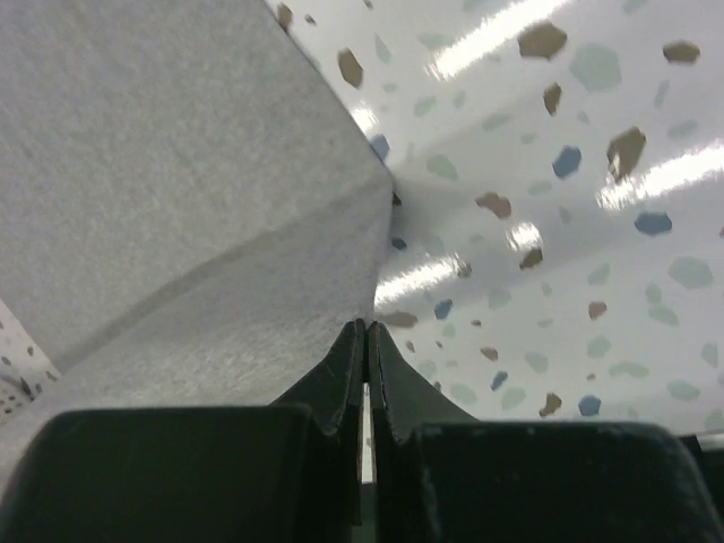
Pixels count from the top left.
How far from the camera would you say point (x=551, y=62) is?
a) 208 mm
b) 146 mm
a)
How far from the camera would you say point (x=437, y=109) is?
a) 113 mm
b) 234 mm
b)
How far from the camera would you say point (x=566, y=393) is?
a) 1011 mm
b) 266 mm
c) 648 mm
d) 415 mm
b)
How far from the camera would you say point (x=356, y=384) is?
a) 49 mm
b) 26 mm
c) 94 mm
d) 14 mm
c)
How far from the camera would you say point (x=548, y=470) is?
31 mm.
